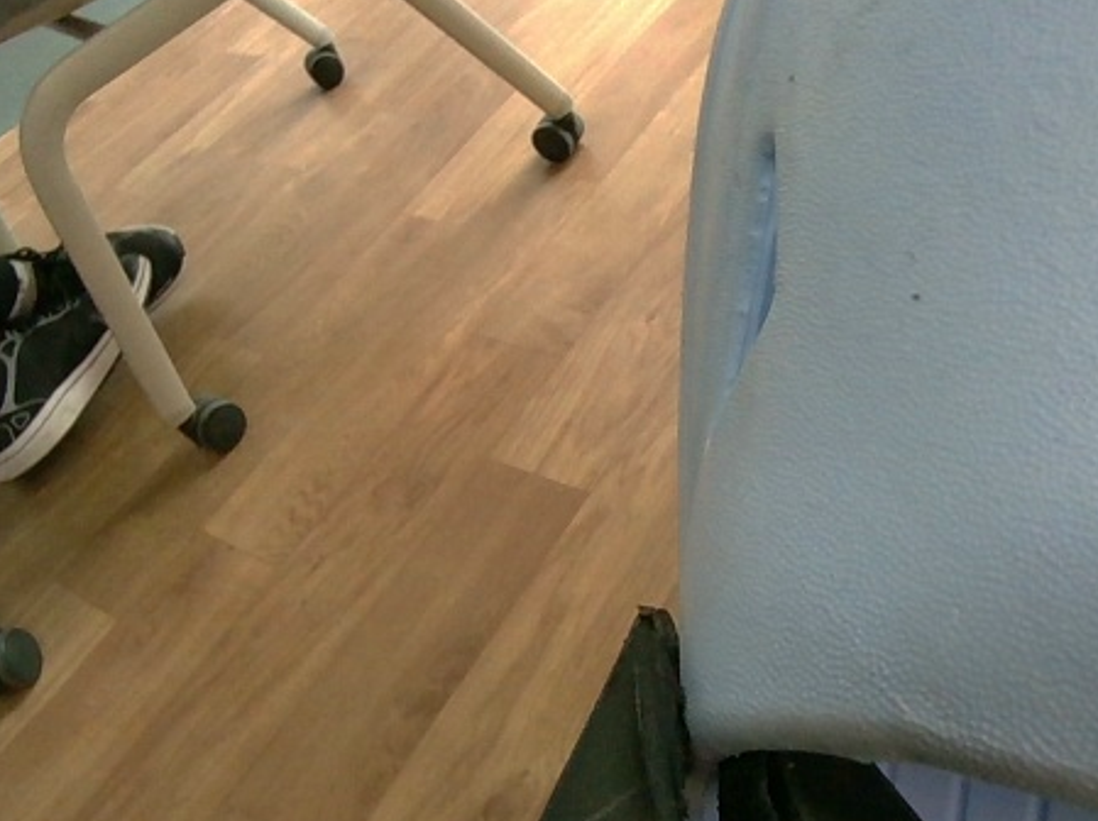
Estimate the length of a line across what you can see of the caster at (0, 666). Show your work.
True size ≈ 5.6 cm
Edge pixels: (0, 629), (0, 695)
Apparent size = 695 - 629 = 66 px
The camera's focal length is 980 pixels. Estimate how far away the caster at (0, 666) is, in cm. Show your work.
Depth = focal length * true size / apparent size = 980 * 5.6 / 66 = 83.2 cm
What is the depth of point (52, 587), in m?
0.925
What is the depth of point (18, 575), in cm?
94.6
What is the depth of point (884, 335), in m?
0.070
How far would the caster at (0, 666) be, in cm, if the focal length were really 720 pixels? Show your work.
Depth = focal length * true size / apparent size = 720 * 5.6 / 66 = 61.1 cm
